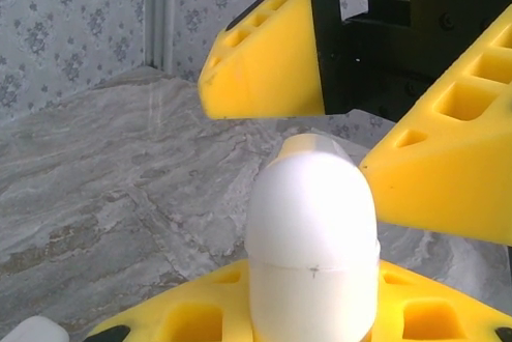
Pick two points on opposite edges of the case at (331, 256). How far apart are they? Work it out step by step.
Physical size ≈ 2.0 cm
Endpoints: (248, 258), (379, 255)
Size in the image = √((379 - 248)² + (258 - 255)²) = 131 px
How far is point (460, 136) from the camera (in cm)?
8.3
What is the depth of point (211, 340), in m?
0.07
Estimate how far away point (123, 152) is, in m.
0.57
